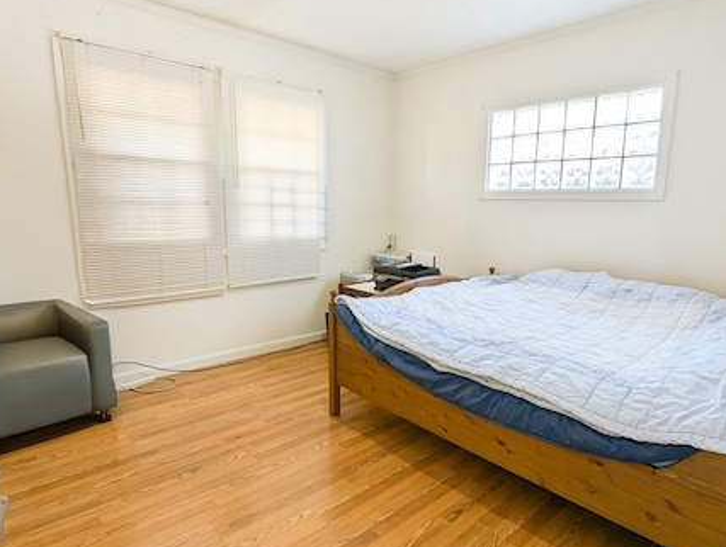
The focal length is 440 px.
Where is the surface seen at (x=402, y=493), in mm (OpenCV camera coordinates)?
(185, 1006, 2007)

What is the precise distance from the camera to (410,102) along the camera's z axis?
4348 millimetres

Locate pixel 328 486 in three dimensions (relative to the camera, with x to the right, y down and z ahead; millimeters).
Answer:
(-151, 993, 2068)

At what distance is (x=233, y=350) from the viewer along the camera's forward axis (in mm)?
3747

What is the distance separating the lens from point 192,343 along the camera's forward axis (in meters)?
3.52

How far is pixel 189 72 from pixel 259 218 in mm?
1149

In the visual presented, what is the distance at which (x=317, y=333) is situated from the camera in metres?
4.31

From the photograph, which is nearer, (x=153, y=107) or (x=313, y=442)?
(x=313, y=442)

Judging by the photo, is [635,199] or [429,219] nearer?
[635,199]

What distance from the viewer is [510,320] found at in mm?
2402

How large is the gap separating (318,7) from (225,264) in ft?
6.47

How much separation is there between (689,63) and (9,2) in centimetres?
400

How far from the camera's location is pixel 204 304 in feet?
11.7

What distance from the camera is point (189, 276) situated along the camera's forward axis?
342cm

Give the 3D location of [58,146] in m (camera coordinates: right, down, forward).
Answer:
(-1.85, -0.77, 2.85)

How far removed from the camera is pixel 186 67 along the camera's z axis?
321 centimetres

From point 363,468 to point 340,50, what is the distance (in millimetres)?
3275

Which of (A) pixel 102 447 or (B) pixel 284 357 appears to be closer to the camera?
(A) pixel 102 447

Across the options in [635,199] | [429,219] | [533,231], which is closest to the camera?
[635,199]

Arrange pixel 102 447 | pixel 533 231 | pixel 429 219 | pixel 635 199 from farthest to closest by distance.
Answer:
pixel 429 219
pixel 533 231
pixel 635 199
pixel 102 447

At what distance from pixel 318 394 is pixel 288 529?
1.28m

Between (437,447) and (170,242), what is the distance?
233 centimetres

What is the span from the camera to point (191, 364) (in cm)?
351
